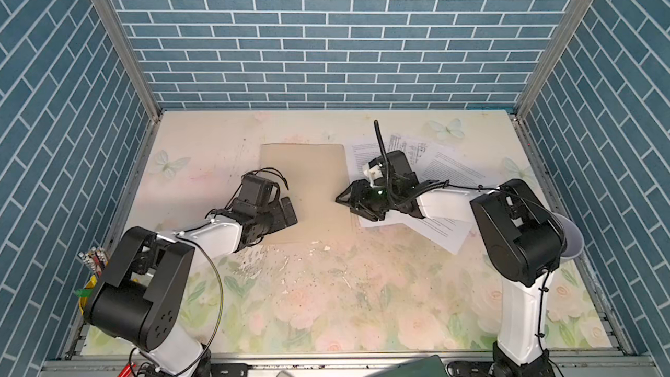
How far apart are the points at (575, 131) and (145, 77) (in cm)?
123.5
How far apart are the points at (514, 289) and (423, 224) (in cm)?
40.9
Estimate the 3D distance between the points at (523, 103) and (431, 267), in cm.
66.1
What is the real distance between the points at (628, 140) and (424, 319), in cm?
59.3
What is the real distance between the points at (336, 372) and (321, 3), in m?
0.85
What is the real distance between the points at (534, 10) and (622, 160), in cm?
43.5
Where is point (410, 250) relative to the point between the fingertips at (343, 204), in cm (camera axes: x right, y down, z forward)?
16.3, 10.5, -4.7
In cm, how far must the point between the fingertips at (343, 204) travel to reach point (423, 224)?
21.1
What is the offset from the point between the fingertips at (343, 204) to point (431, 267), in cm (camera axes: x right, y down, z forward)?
20.6, 13.9, -7.8
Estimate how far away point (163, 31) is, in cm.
105.7
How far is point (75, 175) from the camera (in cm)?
87.6
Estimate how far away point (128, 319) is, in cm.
45.1
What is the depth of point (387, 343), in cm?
80.6
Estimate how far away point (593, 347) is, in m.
0.81
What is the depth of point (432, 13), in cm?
101.8
